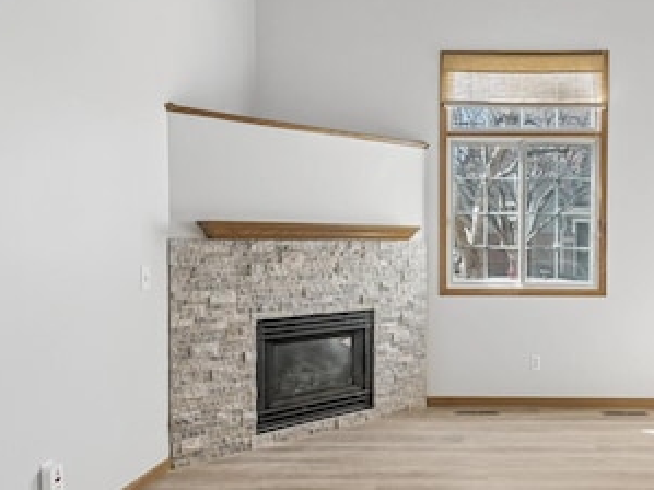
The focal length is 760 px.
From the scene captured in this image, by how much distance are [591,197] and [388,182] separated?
5.26 feet

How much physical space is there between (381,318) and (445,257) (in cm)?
73

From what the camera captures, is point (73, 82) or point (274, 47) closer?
point (73, 82)

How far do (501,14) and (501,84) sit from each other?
0.53 meters

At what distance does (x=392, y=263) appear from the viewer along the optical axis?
5596 millimetres

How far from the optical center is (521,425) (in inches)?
202

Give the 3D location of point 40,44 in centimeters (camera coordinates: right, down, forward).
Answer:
(-107, -77, 321)

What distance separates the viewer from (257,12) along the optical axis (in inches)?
240

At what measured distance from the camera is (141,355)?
13.5 ft

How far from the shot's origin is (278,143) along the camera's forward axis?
490 cm

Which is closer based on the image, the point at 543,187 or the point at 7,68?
the point at 7,68

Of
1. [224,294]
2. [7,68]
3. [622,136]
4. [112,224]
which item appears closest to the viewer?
[7,68]

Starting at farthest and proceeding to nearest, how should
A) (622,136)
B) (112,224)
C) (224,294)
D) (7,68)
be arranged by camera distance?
1. (622,136)
2. (224,294)
3. (112,224)
4. (7,68)

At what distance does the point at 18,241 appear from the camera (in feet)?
9.96

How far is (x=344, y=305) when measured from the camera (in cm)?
534

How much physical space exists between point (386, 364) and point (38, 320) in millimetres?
2913

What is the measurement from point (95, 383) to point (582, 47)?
414 centimetres

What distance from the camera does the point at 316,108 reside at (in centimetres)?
597

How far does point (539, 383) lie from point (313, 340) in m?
1.81

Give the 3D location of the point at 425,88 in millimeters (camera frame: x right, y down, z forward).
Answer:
(767, -1202, 5829)

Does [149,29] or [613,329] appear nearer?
[149,29]

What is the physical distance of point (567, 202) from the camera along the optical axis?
573 cm

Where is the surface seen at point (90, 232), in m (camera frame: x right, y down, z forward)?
(-1.00, -0.05, 3.59)
